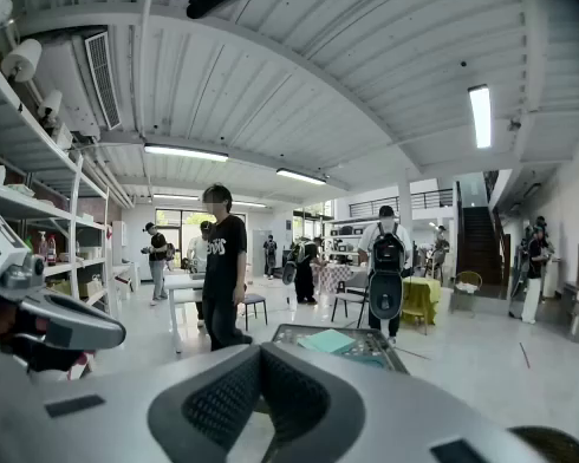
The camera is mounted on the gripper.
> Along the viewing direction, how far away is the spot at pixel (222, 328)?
about 44.7 in
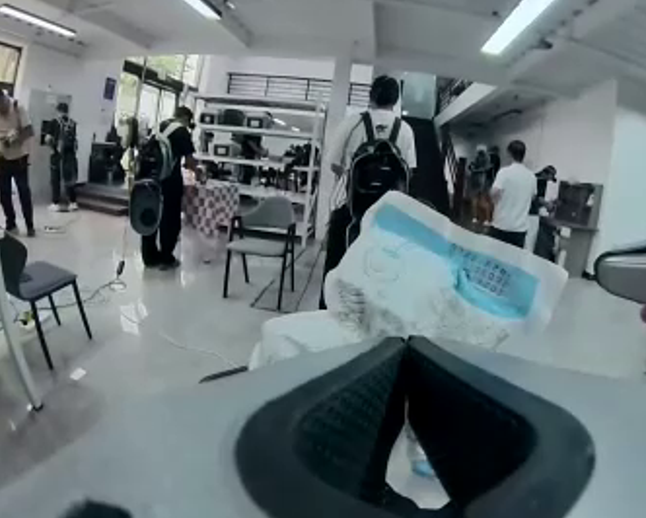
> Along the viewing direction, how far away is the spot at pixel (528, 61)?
about 101.6 in
